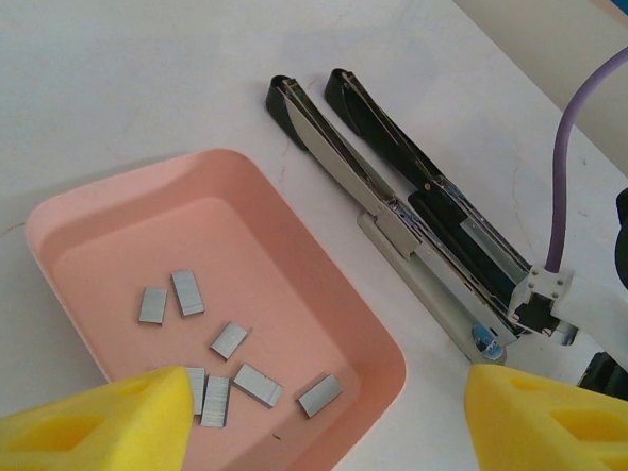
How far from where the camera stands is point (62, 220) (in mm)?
214

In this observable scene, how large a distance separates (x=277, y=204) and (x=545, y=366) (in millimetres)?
253

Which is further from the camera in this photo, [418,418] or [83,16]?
[83,16]

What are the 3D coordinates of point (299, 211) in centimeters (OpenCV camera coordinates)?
(-1.1, -1.8, 31.6)

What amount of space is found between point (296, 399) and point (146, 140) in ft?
0.660

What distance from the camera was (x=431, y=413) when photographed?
0.269 m

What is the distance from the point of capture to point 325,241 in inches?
12.21

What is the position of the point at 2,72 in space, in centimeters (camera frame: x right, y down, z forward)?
(-20.7, -10.8, 27.9)

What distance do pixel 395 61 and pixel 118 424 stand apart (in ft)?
1.674

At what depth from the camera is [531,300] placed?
0.810 ft

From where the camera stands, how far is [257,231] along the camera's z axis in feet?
0.923

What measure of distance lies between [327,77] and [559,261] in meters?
0.286

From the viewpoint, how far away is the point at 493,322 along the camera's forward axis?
0.290 m

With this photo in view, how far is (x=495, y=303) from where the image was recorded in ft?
0.973

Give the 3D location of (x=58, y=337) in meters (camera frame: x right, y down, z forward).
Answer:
(-0.128, 0.051, 0.210)

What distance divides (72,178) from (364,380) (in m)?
0.218

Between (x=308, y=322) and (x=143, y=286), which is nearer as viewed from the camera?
(x=143, y=286)

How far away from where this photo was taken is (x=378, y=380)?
0.244 meters

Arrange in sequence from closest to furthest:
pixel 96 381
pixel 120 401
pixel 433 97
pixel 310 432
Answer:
pixel 120 401
pixel 96 381
pixel 310 432
pixel 433 97

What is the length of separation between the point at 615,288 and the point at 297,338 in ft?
1.205

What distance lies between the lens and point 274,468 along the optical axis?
21.5 cm

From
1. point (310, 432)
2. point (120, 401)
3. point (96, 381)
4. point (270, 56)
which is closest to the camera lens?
point (120, 401)

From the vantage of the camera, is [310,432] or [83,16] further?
[83,16]
